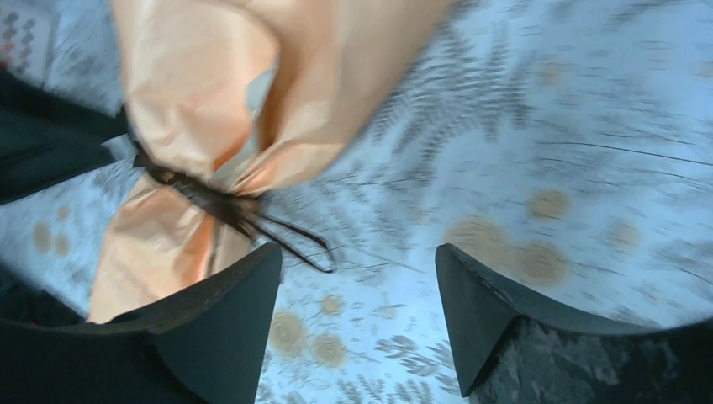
> Tell me how far it is between the spot at [97, 37] and the spot at [150, 251]. Answer in m.
0.268
> Tell me how far it is between the spot at [241, 185] and the spot at [482, 261]. Answer in m.
0.177
> Tell me how far it is between the spot at [587, 160] and the spot at [206, 262]. Answer in m.
0.271
> How far from the camera would you say the spot at [599, 86] is, in m?
0.212
